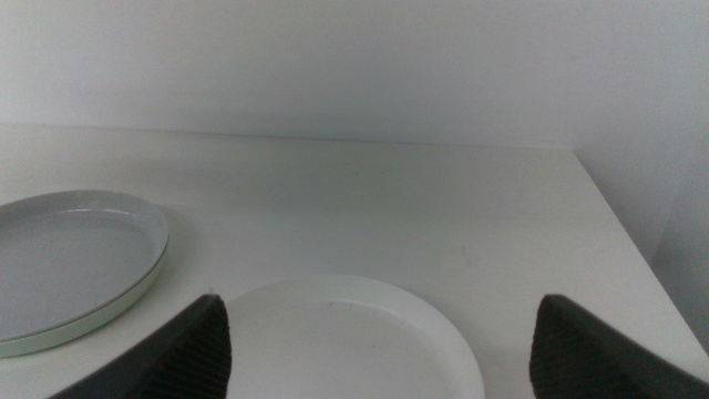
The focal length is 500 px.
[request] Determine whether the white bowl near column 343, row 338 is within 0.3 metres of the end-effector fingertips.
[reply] yes
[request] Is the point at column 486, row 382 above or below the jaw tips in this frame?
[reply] below
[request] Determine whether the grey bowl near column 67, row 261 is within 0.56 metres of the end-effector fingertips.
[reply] yes
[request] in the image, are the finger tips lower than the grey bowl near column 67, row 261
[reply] yes
